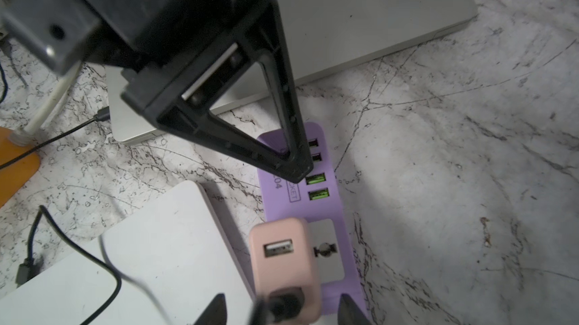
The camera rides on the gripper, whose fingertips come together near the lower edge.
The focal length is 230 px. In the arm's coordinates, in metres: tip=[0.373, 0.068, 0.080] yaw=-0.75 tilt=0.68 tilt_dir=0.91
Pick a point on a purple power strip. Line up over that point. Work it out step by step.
Purple power strip: at (285, 197)
Going straight down, the gripper lands at: (284, 310)
Gap right in the image ≈ -0.003 m
Gap up in the image ≈ 0.052 m
Image right, in the arm's axes = (cos(yaw), sin(yaw)) = (cos(-0.75), sin(-0.75)) = (0.732, -0.682)
Image up, in the arm's axes = (-sin(yaw), cos(yaw)) = (0.682, 0.732)
Move = gap right × image right + gap up × image up = -0.003 × (0.732, -0.682) + 0.052 × (0.682, 0.732) = (0.033, 0.040) m
New position = tip + move = (0.373, 0.068) + (0.033, 0.040) = (0.406, 0.108) m
Distance to move = √(0.033² + 0.040²) = 0.052 m
Lined up before the move (within 0.02 m)? 0.052 ≥ 0.02, so no
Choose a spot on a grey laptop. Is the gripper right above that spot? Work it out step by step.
Grey laptop: at (346, 25)
Going straight down, the gripper lands at: (284, 310)
Gap right in the image ≈ 0.045 m
Gap up in the image ≈ 0.185 m
Image right, in the arm's axes = (cos(yaw), sin(yaw)) = (cos(-0.75), sin(-0.75)) = (0.732, -0.682)
Image up, in the arm's axes = (-sin(yaw), cos(yaw)) = (0.682, 0.732)
Move = gap right × image right + gap up × image up = 0.045 × (0.732, -0.682) + 0.185 × (0.682, 0.732) = (0.159, 0.105) m
New position = tip + move = (0.373, 0.068) + (0.159, 0.105) = (0.532, 0.173) m
Distance to move = √(0.159² + 0.105²) = 0.191 m
Lined up (within 0.02 m)? 0.191 ≥ 0.02, so no
